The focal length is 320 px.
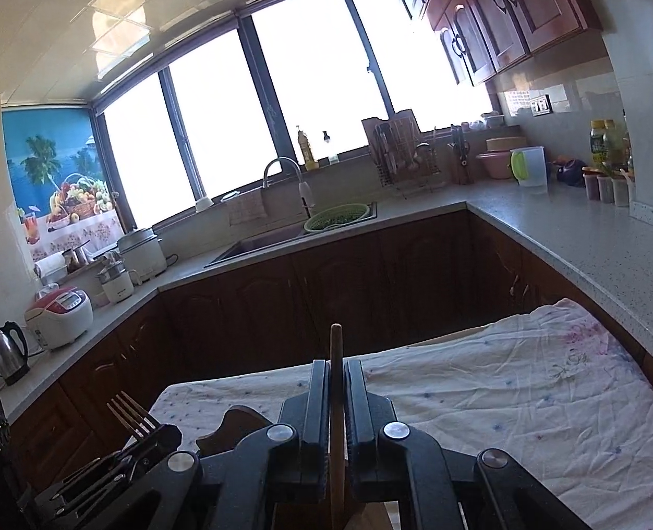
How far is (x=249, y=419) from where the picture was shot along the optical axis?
169 mm

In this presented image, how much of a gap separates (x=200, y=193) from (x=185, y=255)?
1.402ft

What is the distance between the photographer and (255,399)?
0.46 m

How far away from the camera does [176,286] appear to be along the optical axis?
4.575 feet

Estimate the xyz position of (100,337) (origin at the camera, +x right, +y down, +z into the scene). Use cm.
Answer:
(-89.2, 26.7, 101.5)

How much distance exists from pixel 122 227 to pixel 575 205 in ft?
8.60

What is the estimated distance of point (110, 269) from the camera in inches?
54.00

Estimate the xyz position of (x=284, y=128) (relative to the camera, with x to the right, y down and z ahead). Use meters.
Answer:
(-0.253, -0.822, 1.806)

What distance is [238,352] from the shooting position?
146.0 centimetres

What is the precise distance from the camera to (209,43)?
1.68 m

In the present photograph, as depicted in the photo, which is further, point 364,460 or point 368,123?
point 368,123

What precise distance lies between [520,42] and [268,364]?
5.395ft

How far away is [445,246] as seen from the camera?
1166 mm

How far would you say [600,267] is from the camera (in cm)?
38.9

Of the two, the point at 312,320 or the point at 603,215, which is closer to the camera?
the point at 603,215

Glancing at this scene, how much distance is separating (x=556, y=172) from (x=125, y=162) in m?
2.66

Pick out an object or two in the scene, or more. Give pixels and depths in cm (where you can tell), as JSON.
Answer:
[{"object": "cloth-covered table", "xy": [507, 424], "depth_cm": 27.5}, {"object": "fork", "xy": [130, 411]}, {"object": "wooden stick", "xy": [336, 346]}]
